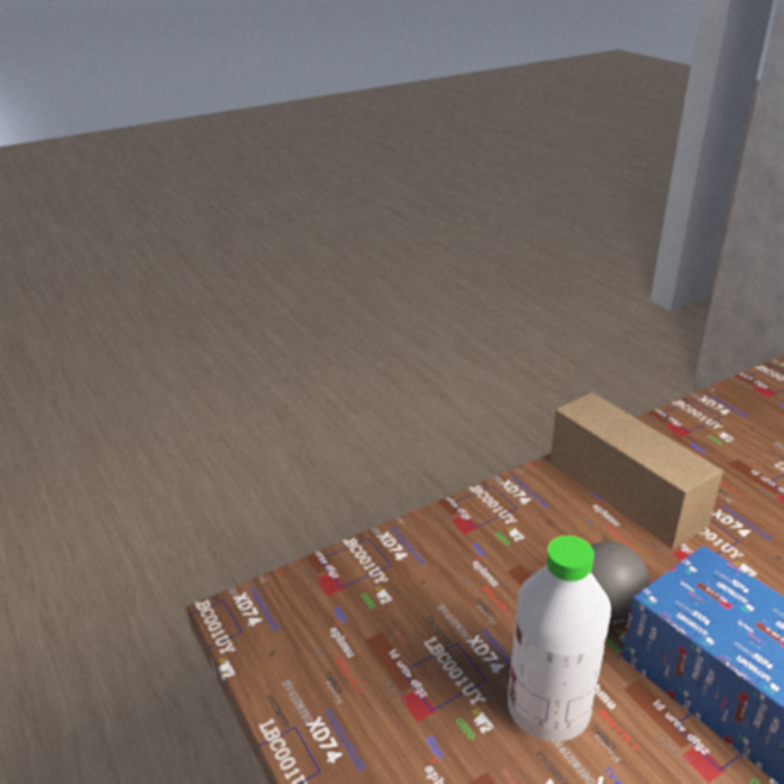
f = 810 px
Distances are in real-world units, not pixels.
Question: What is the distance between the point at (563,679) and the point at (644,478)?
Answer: about 26.5 cm

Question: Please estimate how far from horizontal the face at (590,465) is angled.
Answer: about 90 deg

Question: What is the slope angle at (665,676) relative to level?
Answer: about 90 deg

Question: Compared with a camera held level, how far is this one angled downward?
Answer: about 33 deg

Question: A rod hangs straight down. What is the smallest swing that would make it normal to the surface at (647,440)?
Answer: about 0 deg

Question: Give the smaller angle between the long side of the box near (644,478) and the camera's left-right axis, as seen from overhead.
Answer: about 55 deg

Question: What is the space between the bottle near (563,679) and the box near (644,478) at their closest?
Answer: about 18.9 cm

